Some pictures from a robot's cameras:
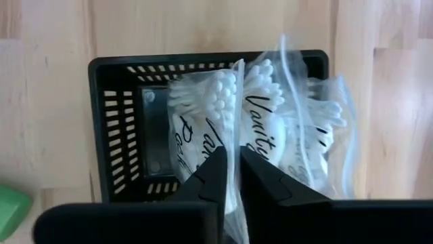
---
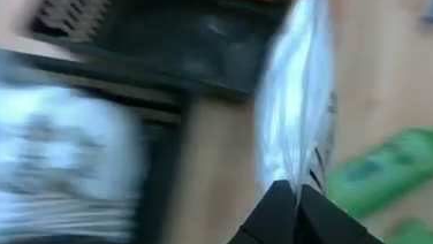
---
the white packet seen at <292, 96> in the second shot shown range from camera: 118 millimetres
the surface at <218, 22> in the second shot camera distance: 291 millimetres
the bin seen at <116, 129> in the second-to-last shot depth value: 159 millimetres
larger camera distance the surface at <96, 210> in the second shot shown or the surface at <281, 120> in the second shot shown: the surface at <96, 210> in the second shot shown
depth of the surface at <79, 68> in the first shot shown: 186 millimetres
